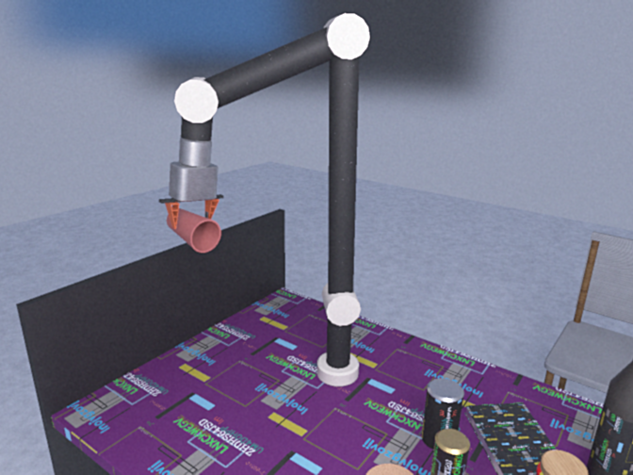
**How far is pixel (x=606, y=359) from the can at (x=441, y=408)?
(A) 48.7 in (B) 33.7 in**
A

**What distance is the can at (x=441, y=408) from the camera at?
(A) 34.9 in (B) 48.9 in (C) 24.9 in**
A

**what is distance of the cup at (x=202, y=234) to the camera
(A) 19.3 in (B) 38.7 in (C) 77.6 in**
B

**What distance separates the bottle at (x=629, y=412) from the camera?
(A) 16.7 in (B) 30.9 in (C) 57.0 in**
B

